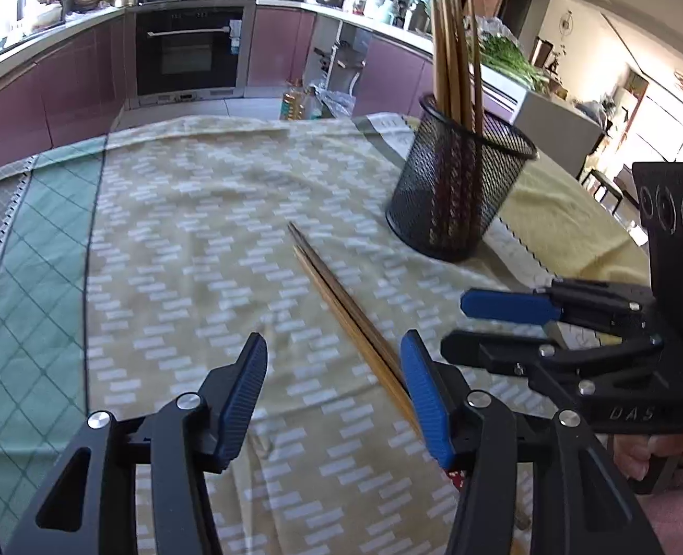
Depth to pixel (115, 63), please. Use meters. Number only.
1.312
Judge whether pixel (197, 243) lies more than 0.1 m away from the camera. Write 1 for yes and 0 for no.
1
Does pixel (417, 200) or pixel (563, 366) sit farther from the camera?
pixel (417, 200)
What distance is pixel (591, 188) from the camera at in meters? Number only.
2.382
